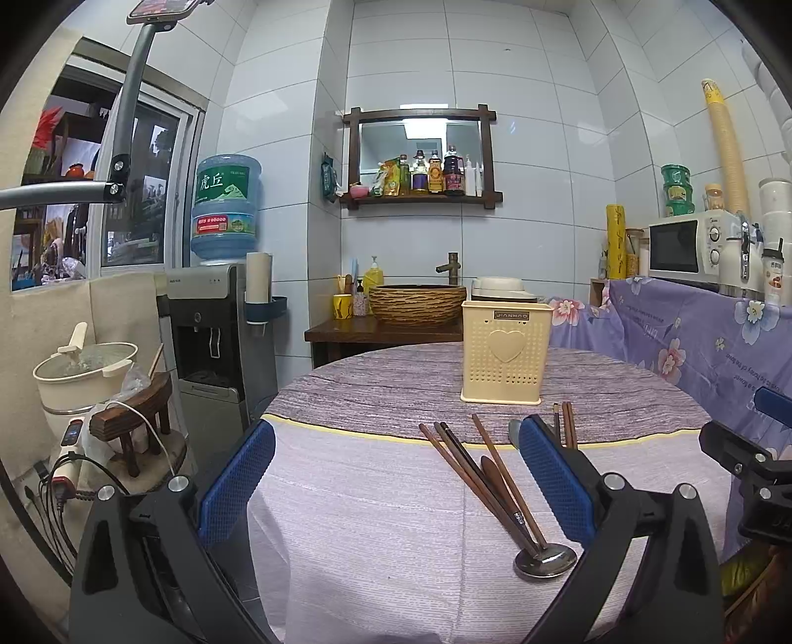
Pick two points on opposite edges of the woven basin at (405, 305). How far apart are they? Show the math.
True size ≈ 14.1 cm
Edges: (418, 285), (418, 325)
Size in pixels = 325 - 285 = 40 px
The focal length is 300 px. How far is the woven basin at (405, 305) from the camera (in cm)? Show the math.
Distance from the camera = focal length * true size / size in pixels = 300 * 14.1 / 40 = 105.8 cm
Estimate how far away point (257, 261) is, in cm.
87.7
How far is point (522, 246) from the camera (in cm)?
134.4
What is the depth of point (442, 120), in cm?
126.6
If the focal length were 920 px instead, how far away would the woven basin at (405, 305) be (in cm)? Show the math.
Distance from the camera = focal length * true size / size in pixels = 920 * 14.1 / 40 = 324.3 cm
